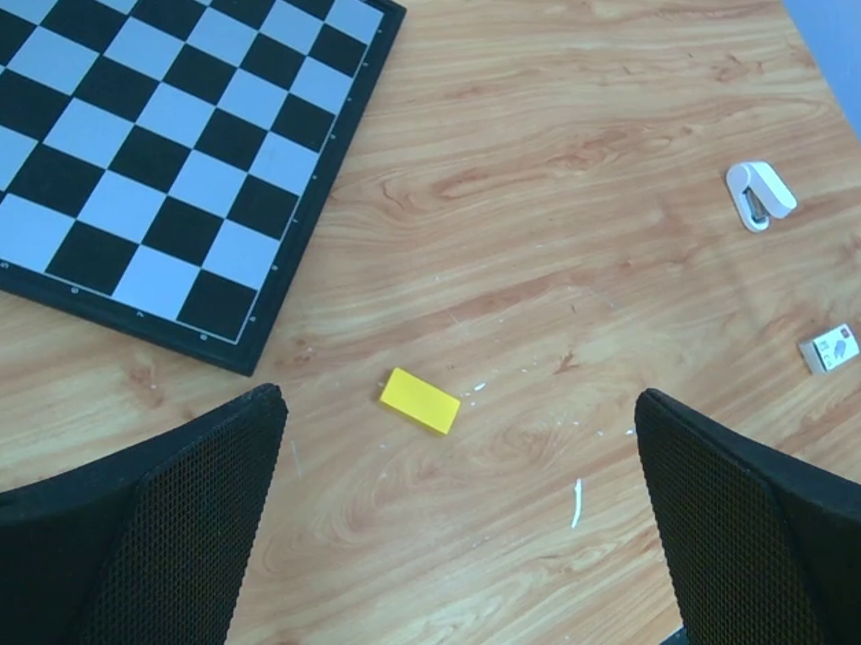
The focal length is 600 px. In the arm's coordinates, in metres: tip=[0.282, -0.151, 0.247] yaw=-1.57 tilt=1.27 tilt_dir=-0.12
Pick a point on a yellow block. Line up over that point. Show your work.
Yellow block: at (411, 394)
Going straight down, the gripper lands at: (320, 486)
Offset right in the picture: about 0.051 m
Offset up in the picture: about 0.059 m
Picture right, in the arm's axes = (cos(yaw), sin(yaw)) = (cos(-1.57), sin(-1.57)) = (0.001, -1.000)
Picture up, in the arm's axes = (-sin(yaw), cos(yaw)) = (1.000, 0.001)
Move = offset right * picture right + offset up * picture up = 0.051 * (0.001, -1.000) + 0.059 * (1.000, 0.001) = (0.059, -0.051) m
New position = tip + move = (0.282, -0.151) + (0.059, -0.051) = (0.341, -0.202) m
Length of the move = sqrt(0.059^2 + (-0.051)^2) = 0.078 m
Lined up before the move (within 0.02 m)? 0.078 >= 0.02, so no
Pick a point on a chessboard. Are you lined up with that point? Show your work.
Chessboard: at (111, 124)
Going straight down, the gripper lands at: (320, 486)
Offset right in the picture: about -0.149 m
Offset up in the picture: about 0.200 m
Picture right, in the arm's axes = (cos(yaw), sin(yaw)) = (cos(-1.57), sin(-1.57)) = (0.001, -1.000)
Picture up, in the arm's axes = (-sin(yaw), cos(yaw)) = (1.000, 0.001)
Move = offset right * picture right + offset up * picture up = -0.149 * (0.001, -1.000) + 0.200 * (1.000, 0.001) = (0.200, 0.149) m
New position = tip + move = (0.282, -0.151) + (0.200, 0.149) = (0.482, -0.002) m
Length of the move = sqrt(0.200^2 + 0.149^2) = 0.249 m
Lined up (within 0.02 m)? 0.249 >= 0.02, so no
